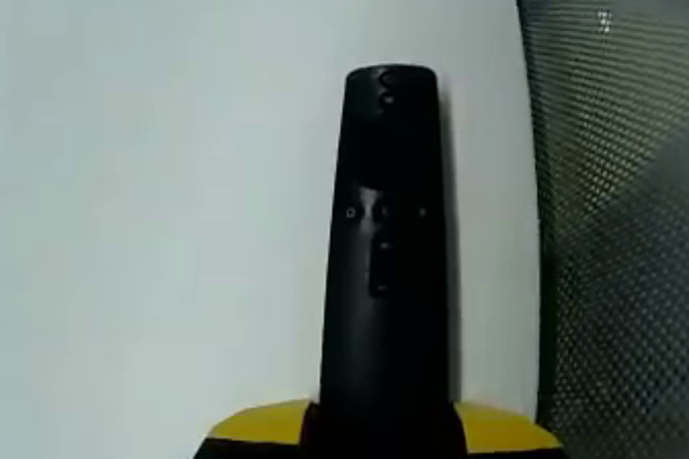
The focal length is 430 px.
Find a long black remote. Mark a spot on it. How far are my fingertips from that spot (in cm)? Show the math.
Where the fingertips would meet: pixel (376, 351), depth ≈ 12.4 cm
Long black remote: pixel (384, 404), depth ≈ 10.3 cm
Ahead = object depth − fingertip depth = 10.3 − 12.4 = -2.1 cm
Right of the fingertips ≈ 0.2 cm
Down from the fingertips ≈ 0.7 cm
Total distance = √(ahead² + right² + down²) = √((-2.1)² + 0.2² + 0.7²) = 2.2 cm
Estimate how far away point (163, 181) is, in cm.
16.3
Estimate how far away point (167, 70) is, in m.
0.192
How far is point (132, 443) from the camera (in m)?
0.113
